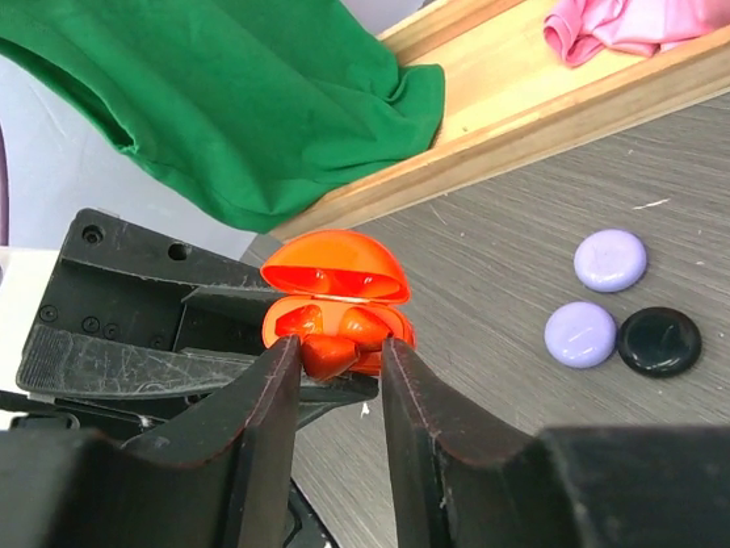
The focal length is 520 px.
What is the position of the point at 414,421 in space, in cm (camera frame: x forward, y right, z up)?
(8.5, 0.8, -2.4)

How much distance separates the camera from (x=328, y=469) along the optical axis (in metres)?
0.47

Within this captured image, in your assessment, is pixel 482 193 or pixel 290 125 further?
pixel 290 125

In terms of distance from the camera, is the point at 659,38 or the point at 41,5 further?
the point at 659,38

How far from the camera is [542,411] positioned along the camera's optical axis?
38.1 cm

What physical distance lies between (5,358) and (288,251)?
4.79 inches

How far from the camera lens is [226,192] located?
0.52 meters

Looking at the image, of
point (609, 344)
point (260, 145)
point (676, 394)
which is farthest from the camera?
point (260, 145)

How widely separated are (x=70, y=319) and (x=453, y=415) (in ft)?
0.53

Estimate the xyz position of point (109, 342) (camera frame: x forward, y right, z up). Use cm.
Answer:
(17.7, -9.0, -2.4)

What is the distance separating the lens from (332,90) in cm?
58.8

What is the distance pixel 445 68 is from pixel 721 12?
28.4 cm

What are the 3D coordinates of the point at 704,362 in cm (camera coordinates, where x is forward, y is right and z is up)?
(33.6, 21.9, -5.7)

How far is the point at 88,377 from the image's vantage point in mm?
172

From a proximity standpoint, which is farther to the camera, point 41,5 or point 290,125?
point 290,125

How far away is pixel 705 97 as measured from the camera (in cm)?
41.0

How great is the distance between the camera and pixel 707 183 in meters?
0.39

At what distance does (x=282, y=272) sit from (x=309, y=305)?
0.01m

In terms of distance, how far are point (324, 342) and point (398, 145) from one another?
1.471ft

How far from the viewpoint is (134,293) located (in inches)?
7.94

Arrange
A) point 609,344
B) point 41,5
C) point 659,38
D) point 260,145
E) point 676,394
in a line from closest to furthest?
point 676,394 → point 609,344 → point 41,5 → point 659,38 → point 260,145

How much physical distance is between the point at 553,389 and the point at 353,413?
18.4cm

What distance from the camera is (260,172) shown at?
0.54 metres
